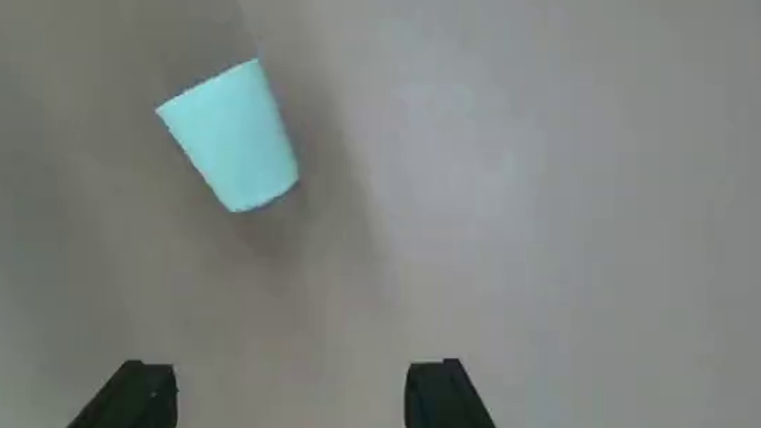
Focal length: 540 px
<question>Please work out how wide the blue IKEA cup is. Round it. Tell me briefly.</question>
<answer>6cm wide.</answer>
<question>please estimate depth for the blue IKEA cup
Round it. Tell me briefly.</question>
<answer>Looks like 33cm.</answer>
